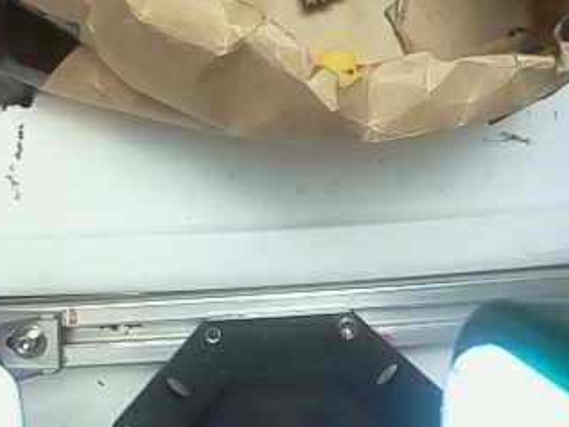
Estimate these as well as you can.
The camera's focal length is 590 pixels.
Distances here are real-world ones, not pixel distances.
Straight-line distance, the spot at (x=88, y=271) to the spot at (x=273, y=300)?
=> Straight line: 81 millimetres.
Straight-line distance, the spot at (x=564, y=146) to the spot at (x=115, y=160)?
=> Straight line: 200 millimetres.
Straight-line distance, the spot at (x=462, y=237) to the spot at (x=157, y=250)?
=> Straight line: 133 millimetres.
